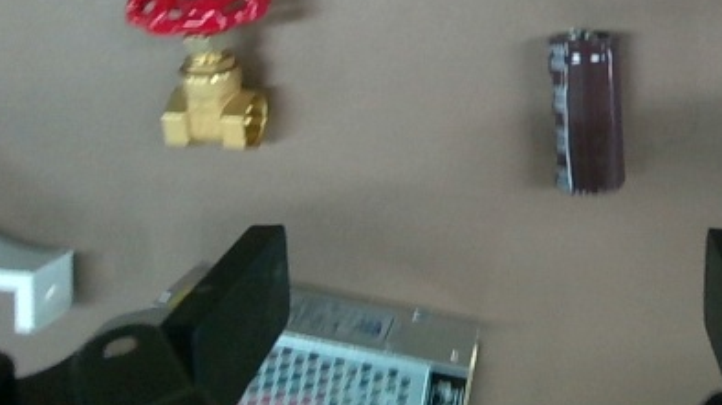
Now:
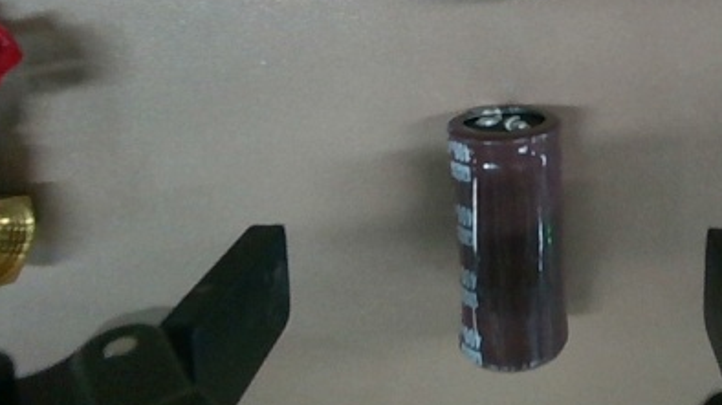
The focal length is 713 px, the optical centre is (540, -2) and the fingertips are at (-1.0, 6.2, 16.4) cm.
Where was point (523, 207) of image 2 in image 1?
[596, 87]
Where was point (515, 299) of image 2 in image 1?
[591, 146]
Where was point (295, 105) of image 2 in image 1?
[443, 29]
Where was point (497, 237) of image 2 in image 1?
[579, 106]
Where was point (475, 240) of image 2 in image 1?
[566, 109]
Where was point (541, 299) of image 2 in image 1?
[608, 146]
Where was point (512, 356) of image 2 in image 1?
[590, 183]
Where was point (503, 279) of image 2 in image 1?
[583, 133]
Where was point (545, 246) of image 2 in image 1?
[611, 113]
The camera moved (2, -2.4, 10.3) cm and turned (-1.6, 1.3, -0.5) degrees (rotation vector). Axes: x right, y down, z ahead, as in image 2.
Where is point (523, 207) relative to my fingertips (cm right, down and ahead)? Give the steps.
Match in image 1: (596, 87)
Lens distortion: small
Without the rotation = (596, 87) rotated by (1.6, -1.3, 0.5) degrees = (579, 67)
Parallax in y = 67 - 207 = -140 px
Pixels from centre = 67 - (-2) = 69 px
Depth = (focal length · move down - pixels from centre · move ahead) / parallax = (713 · (-2.4) - 69 · 10.3) / (-140) = (-1711.2 - 710.7) / (-140) = -2421.9 / (-140) = 17.3 cm
Right of the camera = (x - centre x) · depth / focal length = (523 - 540) · 17.3 / 713 = -0.4 cm
Down from the camera = (y - centre y) · depth / focal length = (207 - (-2)) · 17.3 / 713 = 5.1 cm
From the fingertips = (right, down, depth) - fingertips = (-0.4, 5.1, 17.3) - (-1.0, 6.2, 16.4) = (0.6, -1.1, 0.9) cm
Between the fingers? maybe
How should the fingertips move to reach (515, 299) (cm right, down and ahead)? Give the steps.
Match in image 1: (591, 146)
Lens distortion: small
Without the rotation = (591, 146) rotated by (1.6, -1.3, 0.5) degrees = (573, 126)
Parallax in y = 126 - 299 = -173 px
Pixels from centre = 126 - (-2) = 128 px
Depth = (focal length · move down - pixels from centre · move ahead) / parallax = (713 · (-2.4) - 128 · 10.3) / (-173) = (-1711.2 - 1318.4) / (-173) = -3029.6 / (-173) = 17.5 cm
Right of the camera = (x - centre x) · depth / focal length = (515 - 540) · 17.5 / 713 = -0.6 cm
Down from the camera = (y - centre y) · depth / focal length = (299 - (-2)) · 17.5 / 713 = 7.4 cm
From the fingertips = (right, down, depth) - fingertips = (-0.6, 7.4, 17.5) - (-1.0, 6.2, 16.4) = (0.4, 1.2, 1.1) cm
Between the fingers? maybe
